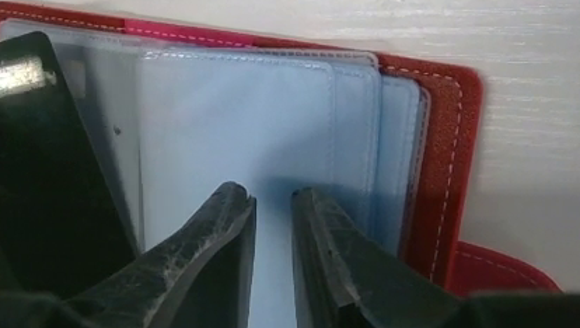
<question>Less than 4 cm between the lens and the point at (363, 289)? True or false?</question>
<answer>False.</answer>
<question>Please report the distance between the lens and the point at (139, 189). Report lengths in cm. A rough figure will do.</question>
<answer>Somewhere near 18 cm.</answer>
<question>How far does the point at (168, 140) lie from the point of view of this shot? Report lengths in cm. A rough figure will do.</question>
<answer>Approximately 17 cm.</answer>
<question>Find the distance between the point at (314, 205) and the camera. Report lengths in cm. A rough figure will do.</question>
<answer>Approximately 12 cm.</answer>
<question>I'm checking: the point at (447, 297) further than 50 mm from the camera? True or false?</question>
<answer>True.</answer>
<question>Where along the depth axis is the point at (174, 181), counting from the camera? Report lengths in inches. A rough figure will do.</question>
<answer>It's roughly 7 in from the lens.</answer>
